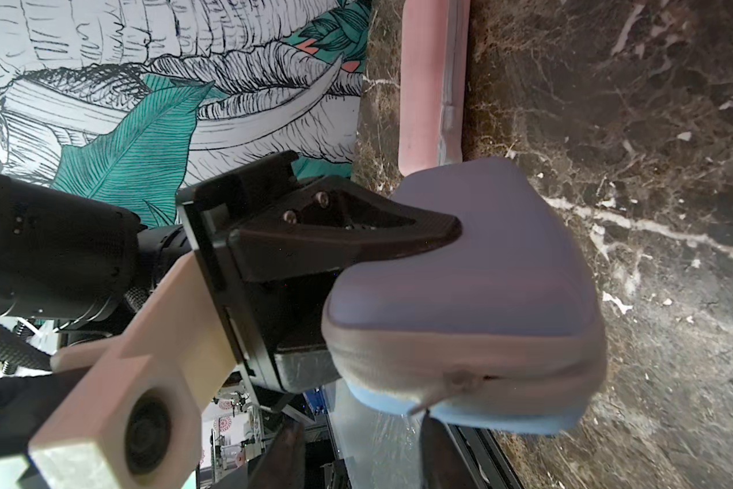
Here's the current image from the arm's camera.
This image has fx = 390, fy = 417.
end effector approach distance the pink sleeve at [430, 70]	30.2 centimetres.
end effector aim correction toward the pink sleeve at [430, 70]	6.5 centimetres right, 4.2 centimetres up.
